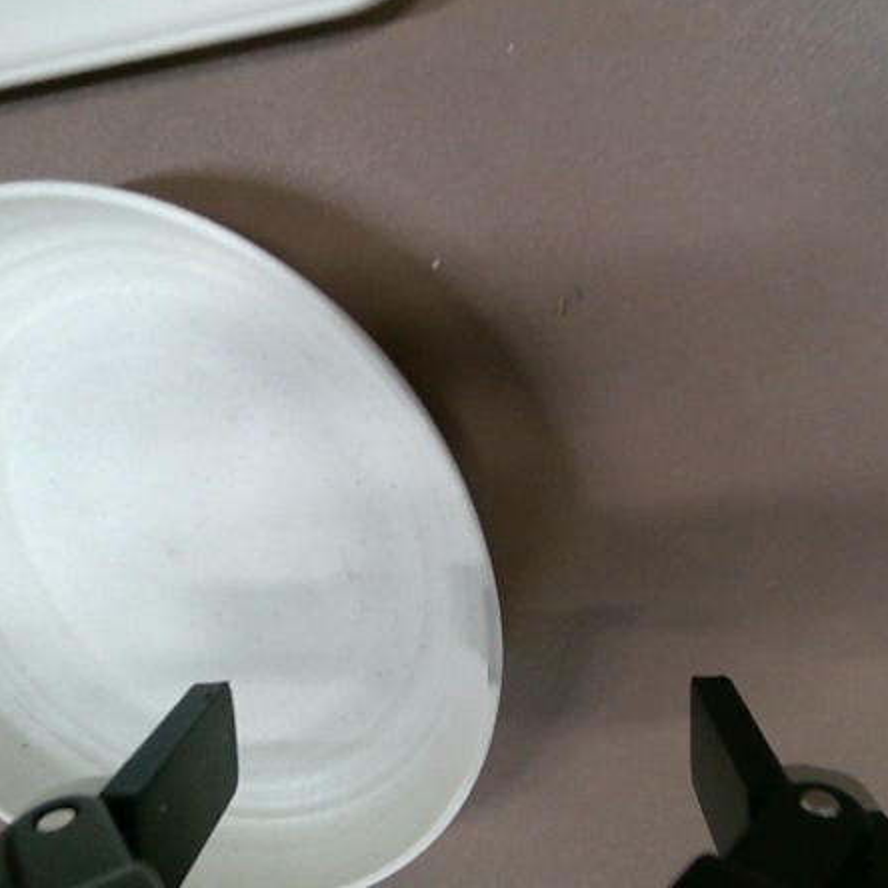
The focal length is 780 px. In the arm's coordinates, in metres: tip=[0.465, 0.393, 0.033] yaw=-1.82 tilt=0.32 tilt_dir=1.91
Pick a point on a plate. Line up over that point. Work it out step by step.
Plate: pixel (157, 479)
Spot straight below the gripper: (482, 656)
Gap right in the image ≈ -0.096 m
Gap up in the image ≈ 0.028 m
Image right, in the arm's axes = (cos(yaw), sin(yaw)) = (cos(-1.82), sin(-1.82)) = (-0.247, -0.969)
Image up, in the arm's axes = (-sin(yaw), cos(yaw)) = (0.969, -0.247)
Move = gap right * image right + gap up * image up = -0.096 * (-0.247, -0.969) + 0.028 * (0.969, -0.247) = (0.051, 0.086) m
Goal = tip + move = (0.465, 0.393) + (0.051, 0.086) = (0.516, 0.479) m
Length of the move = sqrt(0.051^2 + 0.086^2) = 0.100 m
Lined up to begin with (within 0.02 m)? 0.100 >= 0.02, so no
